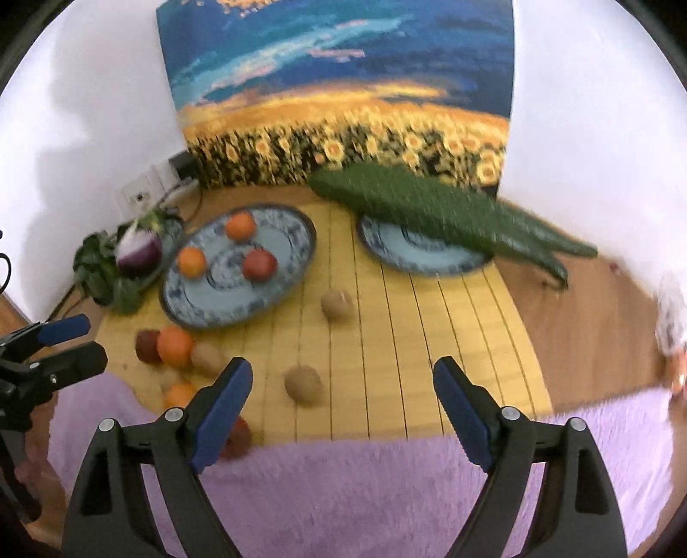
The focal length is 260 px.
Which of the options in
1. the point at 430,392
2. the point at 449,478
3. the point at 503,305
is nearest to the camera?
the point at 449,478

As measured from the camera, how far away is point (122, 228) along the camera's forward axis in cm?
26.2

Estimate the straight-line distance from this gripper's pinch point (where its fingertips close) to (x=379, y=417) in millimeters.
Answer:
59

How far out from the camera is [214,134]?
0.335 meters

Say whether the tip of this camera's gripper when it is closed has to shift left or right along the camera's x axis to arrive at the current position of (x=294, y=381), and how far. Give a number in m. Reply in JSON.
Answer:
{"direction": "left", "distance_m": 0.034}

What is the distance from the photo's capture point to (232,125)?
318 mm

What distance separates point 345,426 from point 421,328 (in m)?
0.092

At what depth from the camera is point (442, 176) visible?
0.298m

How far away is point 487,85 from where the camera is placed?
0.192 metres

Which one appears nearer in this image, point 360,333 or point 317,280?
point 360,333

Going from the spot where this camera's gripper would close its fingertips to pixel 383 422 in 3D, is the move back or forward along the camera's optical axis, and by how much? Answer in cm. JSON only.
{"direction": "forward", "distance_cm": 2.4}

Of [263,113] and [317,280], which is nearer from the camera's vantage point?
[317,280]

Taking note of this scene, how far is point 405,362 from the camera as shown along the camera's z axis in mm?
179

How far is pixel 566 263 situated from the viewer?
0.223 m

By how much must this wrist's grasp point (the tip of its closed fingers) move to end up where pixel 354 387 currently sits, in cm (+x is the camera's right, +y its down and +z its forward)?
(0.5, 3.2, 4.2)

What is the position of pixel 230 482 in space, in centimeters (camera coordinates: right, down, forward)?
(-7.2, 12.3, 12.1)

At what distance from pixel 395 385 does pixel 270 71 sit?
37.5cm

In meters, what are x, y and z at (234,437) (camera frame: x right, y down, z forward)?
(-0.066, 0.089, 0.129)

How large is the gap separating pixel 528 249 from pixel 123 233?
1.539 ft

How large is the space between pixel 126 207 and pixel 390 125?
1.495 ft

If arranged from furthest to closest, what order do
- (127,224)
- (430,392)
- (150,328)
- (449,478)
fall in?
(127,224) > (150,328) > (430,392) > (449,478)

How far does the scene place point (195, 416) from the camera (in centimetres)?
6.6

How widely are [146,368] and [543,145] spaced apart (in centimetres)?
48.4

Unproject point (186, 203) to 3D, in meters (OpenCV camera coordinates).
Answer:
(-0.286, -0.153, 0.399)

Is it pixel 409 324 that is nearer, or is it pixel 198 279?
pixel 409 324

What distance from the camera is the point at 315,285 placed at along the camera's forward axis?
23.4cm

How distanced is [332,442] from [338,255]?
0.562ft
